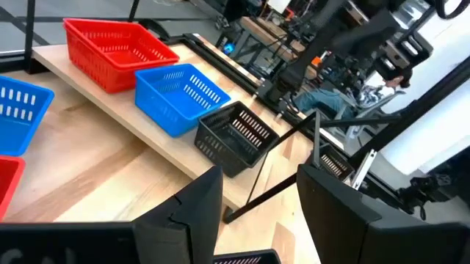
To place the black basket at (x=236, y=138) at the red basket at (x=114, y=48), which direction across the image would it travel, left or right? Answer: left
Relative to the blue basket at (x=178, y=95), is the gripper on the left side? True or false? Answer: false
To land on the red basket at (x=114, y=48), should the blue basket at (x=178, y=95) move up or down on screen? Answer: up
